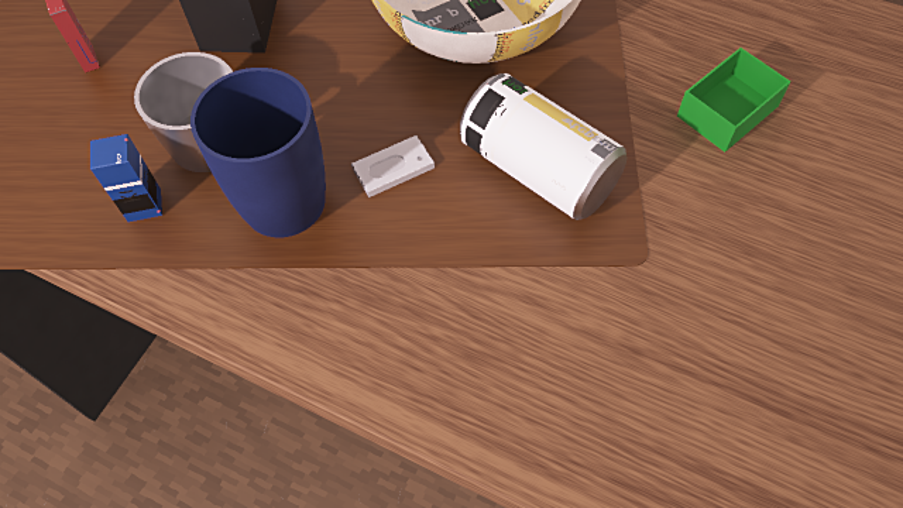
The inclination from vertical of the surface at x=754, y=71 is 0 deg.
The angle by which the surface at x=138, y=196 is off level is 90 deg.
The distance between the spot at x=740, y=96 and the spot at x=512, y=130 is 226 mm.
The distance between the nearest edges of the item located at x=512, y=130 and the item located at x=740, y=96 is 88 mm.
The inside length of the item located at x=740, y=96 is 69 mm.
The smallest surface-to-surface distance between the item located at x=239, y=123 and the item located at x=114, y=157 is 57 mm.
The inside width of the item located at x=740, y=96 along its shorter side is 49 mm.
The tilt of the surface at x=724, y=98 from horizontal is 0 deg.
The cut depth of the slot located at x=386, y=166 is 3 mm.
